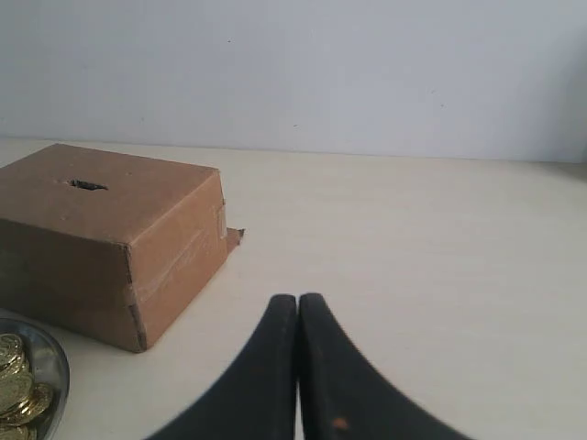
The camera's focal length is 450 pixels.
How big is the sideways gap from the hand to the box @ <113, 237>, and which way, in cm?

The off-center distance of the box @ <113, 237> from the gripper centerline is 12.8 centimetres to the left.

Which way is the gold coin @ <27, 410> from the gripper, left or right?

From the hand's current position, the gold coin @ <27, 410> is to the left.

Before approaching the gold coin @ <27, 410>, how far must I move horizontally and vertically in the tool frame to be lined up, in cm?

The alignment correction needed for the gold coin @ <27, 410> in the gripper's frame is 18.3 centimetres to the left and 17.3 centimetres down.

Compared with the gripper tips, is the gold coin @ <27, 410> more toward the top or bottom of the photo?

The gold coin @ <27, 410> is closer to the bottom edge than the gripper tips.

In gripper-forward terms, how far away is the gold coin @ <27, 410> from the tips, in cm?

For the fingertips to be even with the gold coin @ <27, 410>, the arm must advance 14.8 centimetres.

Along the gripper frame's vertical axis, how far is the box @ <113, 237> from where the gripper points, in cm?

The TCP, moving up or down in the end effector's frame to center on the box @ <113, 237>, needs to go 6.4 centimetres down.

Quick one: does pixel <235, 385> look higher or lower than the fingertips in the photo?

In the photo, pixel <235, 385> appears lower than the fingertips.

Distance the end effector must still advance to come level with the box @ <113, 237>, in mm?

In the gripper's forward direction, the gap from the tips to the box @ <113, 237> measures 198 millimetres.

